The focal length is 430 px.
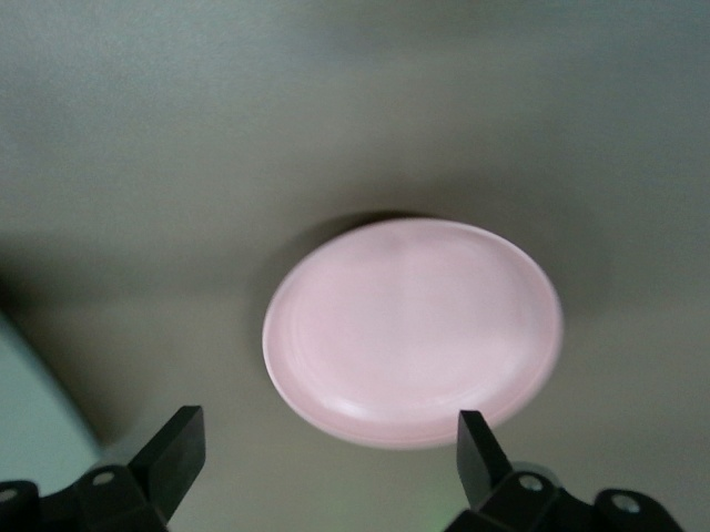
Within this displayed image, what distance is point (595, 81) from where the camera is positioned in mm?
225

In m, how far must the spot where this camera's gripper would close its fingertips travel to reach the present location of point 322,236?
0.135

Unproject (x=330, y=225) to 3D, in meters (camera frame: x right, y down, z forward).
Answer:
(-0.017, -0.028, 0.265)

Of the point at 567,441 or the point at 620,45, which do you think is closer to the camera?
the point at 620,45

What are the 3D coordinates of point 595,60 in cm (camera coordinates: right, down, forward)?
(12.2, -10.9, 22.0)

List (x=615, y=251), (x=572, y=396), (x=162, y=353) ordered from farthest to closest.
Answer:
1. (x=572, y=396)
2. (x=162, y=353)
3. (x=615, y=251)

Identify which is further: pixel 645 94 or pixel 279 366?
pixel 279 366

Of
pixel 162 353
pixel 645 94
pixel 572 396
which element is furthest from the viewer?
pixel 572 396

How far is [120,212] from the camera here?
0.257m

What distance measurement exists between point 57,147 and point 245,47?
121mm

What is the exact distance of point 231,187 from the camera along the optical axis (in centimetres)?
25.1

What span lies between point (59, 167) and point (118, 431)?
227mm

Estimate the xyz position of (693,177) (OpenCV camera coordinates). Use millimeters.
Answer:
(200, -55, 254)

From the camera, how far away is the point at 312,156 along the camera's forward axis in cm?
24.2

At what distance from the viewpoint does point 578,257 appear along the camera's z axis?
0.280 m

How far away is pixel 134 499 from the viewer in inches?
3.90

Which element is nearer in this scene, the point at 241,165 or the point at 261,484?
the point at 241,165

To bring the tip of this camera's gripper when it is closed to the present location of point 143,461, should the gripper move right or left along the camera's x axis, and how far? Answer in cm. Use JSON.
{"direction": "left", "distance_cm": 4.8}

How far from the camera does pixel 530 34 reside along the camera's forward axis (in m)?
0.213

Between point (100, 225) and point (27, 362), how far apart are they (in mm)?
118

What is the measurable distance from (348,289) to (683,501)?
16.64 inches

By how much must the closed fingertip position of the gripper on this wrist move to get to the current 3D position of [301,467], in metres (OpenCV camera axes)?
(-0.042, 0.116, 0.223)

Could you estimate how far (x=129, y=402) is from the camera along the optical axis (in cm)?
34.0

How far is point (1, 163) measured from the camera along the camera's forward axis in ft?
0.787

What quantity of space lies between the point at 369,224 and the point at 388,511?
314mm

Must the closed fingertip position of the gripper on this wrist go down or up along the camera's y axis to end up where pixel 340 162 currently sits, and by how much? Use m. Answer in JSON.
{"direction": "up", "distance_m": 0.124}

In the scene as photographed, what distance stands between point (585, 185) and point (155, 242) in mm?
264
